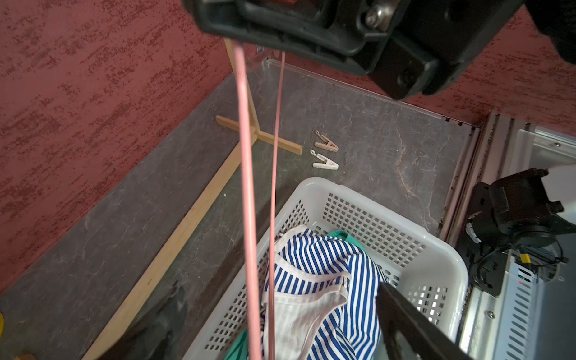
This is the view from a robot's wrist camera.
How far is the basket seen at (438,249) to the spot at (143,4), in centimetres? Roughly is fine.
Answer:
71
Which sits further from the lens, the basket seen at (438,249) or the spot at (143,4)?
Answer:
spot at (143,4)
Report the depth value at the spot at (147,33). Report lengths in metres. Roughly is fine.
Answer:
0.47
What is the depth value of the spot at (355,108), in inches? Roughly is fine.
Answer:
23
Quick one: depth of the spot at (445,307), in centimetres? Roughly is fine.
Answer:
28
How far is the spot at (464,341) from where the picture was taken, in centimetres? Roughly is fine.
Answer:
34
